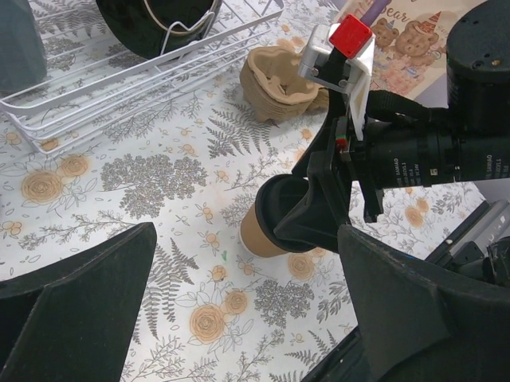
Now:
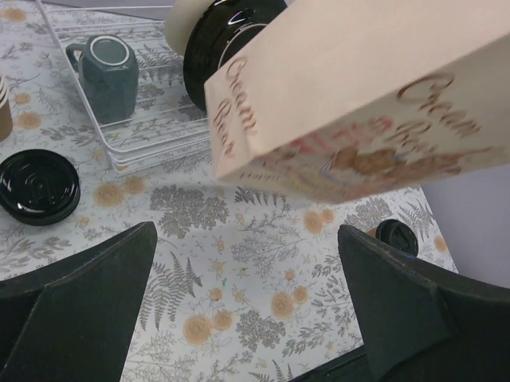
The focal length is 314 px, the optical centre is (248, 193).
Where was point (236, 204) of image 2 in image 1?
[213, 161]
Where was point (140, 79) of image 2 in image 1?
[47, 35]
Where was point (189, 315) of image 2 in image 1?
[192, 308]
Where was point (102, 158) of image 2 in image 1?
[19, 141]
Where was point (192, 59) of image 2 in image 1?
out of view
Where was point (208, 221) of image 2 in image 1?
[184, 188]
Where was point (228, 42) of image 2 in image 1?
out of view
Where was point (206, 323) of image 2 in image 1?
[217, 311]
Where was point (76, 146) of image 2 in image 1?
out of view
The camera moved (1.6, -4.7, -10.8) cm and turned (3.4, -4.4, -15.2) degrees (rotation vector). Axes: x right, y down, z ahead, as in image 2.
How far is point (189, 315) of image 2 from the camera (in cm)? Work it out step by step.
Same point in image 1: (192, 308)
Lens distortion: small
Without the rotation = (192, 308) rotated by (-3.4, 4.4, 15.2) degrees = (185, 312)
Disparity in x = 185 - 189 = -4 px, too small to triangulate
Depth by eye ≈ 45.4 cm
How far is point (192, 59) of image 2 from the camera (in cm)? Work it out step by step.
Same point in image 1: out of view, so can't triangulate
Depth by eye ≈ 46.4 cm
